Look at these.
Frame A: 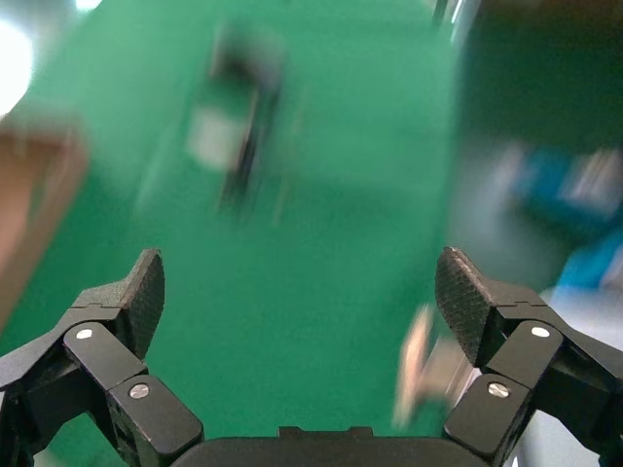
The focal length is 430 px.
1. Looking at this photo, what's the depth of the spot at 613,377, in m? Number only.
0.097
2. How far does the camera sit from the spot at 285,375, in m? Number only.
0.328
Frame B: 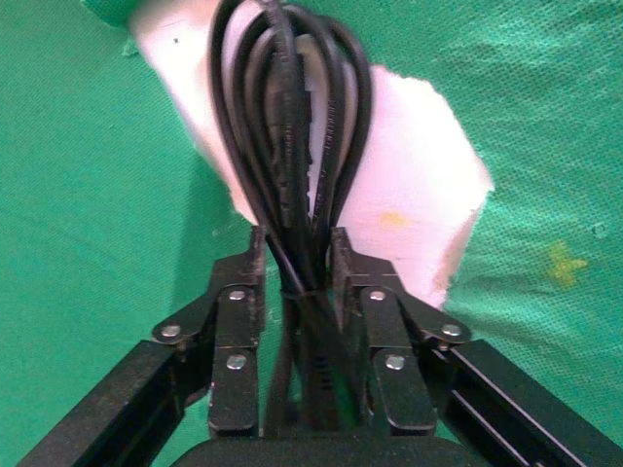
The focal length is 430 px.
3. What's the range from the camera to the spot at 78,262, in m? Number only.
0.218
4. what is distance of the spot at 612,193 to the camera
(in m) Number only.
0.143
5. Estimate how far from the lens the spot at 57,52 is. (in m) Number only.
0.180
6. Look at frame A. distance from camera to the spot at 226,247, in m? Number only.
0.369
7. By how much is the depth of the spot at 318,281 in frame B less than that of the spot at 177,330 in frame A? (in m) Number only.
0.184
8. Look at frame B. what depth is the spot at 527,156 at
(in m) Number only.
0.146
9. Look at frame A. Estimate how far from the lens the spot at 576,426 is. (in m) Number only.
0.104
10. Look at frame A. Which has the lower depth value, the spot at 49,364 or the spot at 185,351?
spot at 49,364
